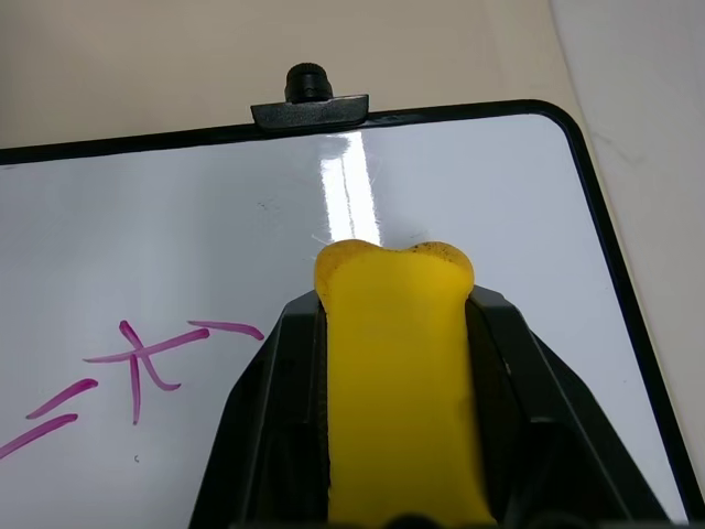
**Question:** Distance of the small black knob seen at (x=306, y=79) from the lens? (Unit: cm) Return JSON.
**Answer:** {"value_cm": 11.7}

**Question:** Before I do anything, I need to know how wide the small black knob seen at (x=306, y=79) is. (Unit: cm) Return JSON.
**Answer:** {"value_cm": 1.1}

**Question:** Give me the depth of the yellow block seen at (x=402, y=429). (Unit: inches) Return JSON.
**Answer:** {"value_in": 2.8}

